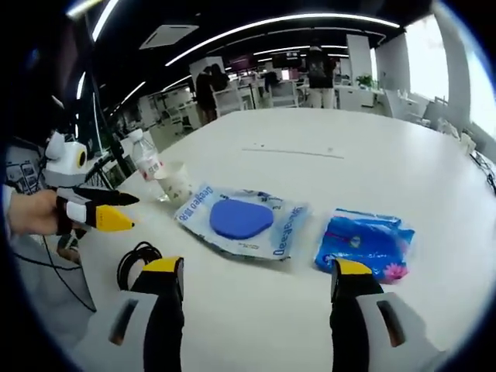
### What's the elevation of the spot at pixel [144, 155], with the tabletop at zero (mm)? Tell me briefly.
Measured up from the tabletop, the spot at pixel [144, 155] is at 121 mm.

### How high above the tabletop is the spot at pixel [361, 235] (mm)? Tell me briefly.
Relative to the tabletop, the height of the spot at pixel [361, 235] is 21 mm.

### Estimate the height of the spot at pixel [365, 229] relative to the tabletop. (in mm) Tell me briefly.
Measured up from the tabletop, the spot at pixel [365, 229] is at 28 mm.

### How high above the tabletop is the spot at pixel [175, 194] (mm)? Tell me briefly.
Relative to the tabletop, the height of the spot at pixel [175, 194] is 38 mm.

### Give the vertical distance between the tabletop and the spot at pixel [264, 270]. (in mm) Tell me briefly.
The spot at pixel [264, 270] is 0 mm above the tabletop.

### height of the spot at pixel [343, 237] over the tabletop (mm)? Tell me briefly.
Relative to the tabletop, the height of the spot at pixel [343, 237] is 17 mm.

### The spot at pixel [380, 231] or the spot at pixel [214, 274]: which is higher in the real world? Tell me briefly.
The one that's higher is the spot at pixel [380, 231].

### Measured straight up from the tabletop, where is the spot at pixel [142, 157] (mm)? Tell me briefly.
Measured up from the tabletop, the spot at pixel [142, 157] is at 120 mm.

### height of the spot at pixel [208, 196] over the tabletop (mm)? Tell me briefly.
Measured up from the tabletop, the spot at pixel [208, 196] is at 15 mm.

